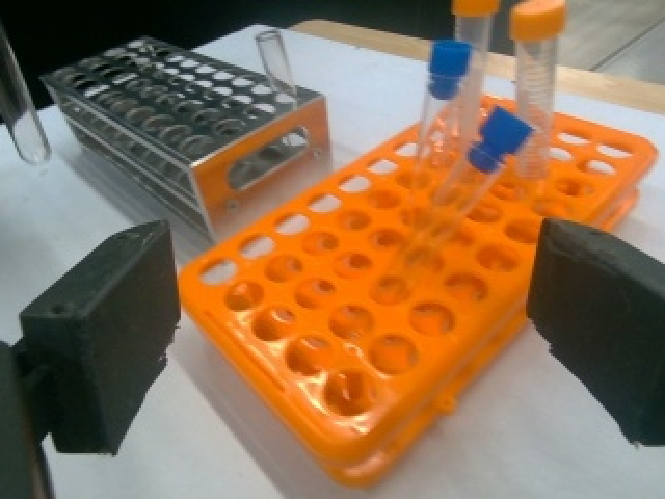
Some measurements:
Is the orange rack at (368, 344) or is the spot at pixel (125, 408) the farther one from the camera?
orange rack at (368, 344)
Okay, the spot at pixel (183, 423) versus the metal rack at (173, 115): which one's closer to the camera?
spot at pixel (183, 423)
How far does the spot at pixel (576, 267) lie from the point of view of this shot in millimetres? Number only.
84
